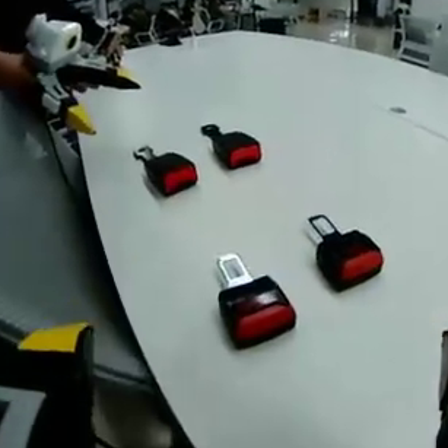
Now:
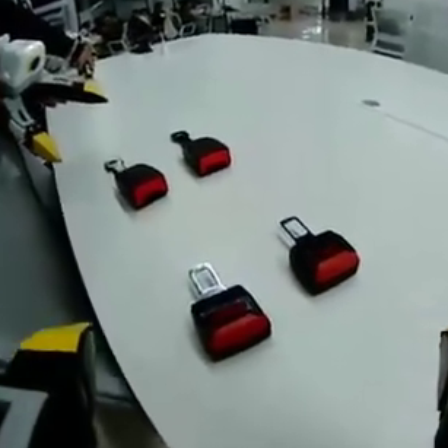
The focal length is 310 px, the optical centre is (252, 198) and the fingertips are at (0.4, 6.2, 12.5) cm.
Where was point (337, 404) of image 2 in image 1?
[356, 399]
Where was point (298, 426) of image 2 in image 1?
[316, 419]
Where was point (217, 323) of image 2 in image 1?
[243, 312]
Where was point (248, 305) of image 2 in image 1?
[275, 296]
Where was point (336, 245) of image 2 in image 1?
[362, 245]
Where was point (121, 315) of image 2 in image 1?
[148, 301]
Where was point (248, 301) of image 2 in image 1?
[276, 292]
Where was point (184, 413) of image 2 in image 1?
[204, 400]
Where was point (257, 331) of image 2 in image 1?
[283, 322]
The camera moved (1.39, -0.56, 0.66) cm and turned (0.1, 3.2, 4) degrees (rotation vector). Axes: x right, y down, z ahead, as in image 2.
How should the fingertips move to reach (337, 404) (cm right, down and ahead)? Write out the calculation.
Same point in image 1: (356, 399)
Lens distortion: too large to triangulate
Estimated depth ≈ 17.2 cm
Right of the camera ≈ 5.8 cm
Down from the camera ≈ 14.1 cm
From the fingertips = (right, down, depth) − fingertips = (5.8, 14.1, 17.2) − (0.4, 6.2, 12.5) = (5.4, 7.9, 4.7) cm
Between the fingers? no
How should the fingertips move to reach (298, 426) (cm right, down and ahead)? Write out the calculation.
Same point in image 1: (316, 419)
Lens distortion: too large to triangulate
Estimated depth ≈ 16.2 cm
Right of the camera ≈ 3.0 cm
Down from the camera ≈ 15.0 cm
From the fingertips = (right, down, depth) − fingertips = (3.0, 15.0, 16.2) − (0.4, 6.2, 12.5) = (2.6, 8.8, 3.7) cm
Between the fingers? no
